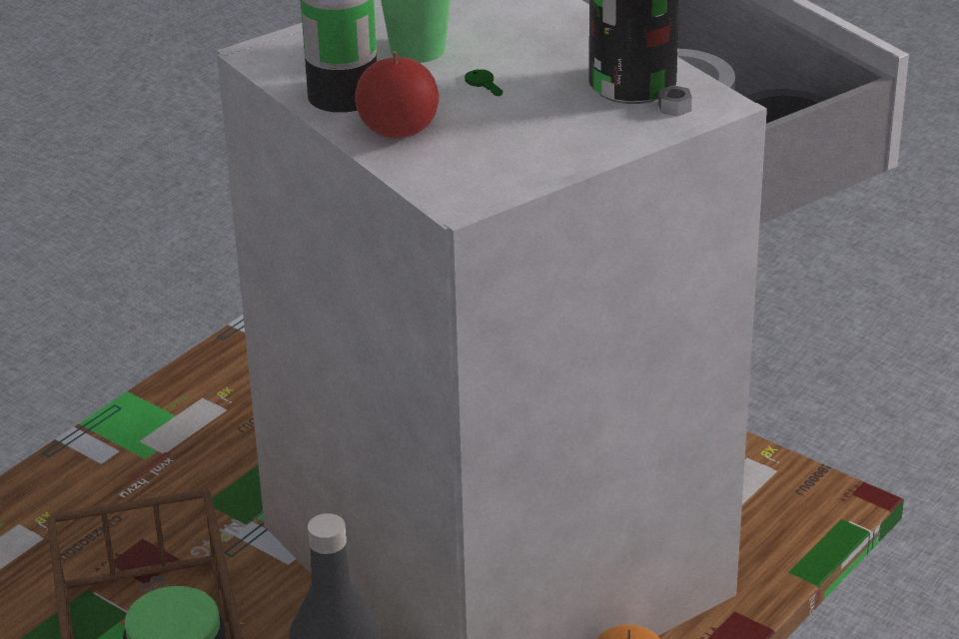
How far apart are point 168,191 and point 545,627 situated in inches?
102.06

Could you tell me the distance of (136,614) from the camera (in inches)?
74.87

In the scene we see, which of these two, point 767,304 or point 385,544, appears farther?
point 767,304

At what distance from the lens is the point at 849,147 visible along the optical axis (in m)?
1.92

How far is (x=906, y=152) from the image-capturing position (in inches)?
175.40

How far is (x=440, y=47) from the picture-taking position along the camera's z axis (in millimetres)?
1875

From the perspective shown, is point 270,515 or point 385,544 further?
point 270,515

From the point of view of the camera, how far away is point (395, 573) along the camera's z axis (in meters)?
1.96

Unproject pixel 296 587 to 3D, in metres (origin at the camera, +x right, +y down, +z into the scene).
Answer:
(-0.180, 0.263, 2.125)

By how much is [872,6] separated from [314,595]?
352.5cm

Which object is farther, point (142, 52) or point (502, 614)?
point (142, 52)

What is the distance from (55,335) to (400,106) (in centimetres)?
236.9

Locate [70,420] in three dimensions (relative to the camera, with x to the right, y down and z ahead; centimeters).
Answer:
(-71.1, 17.6, 376.6)

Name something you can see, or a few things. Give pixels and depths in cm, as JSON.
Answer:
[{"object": "nut", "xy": [674, 100], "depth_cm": 178.3}]

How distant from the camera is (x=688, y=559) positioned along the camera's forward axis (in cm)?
202.9

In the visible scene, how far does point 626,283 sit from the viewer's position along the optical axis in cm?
179.5

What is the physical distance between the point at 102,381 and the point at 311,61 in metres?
2.16

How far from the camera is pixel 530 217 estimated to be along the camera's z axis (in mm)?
1692
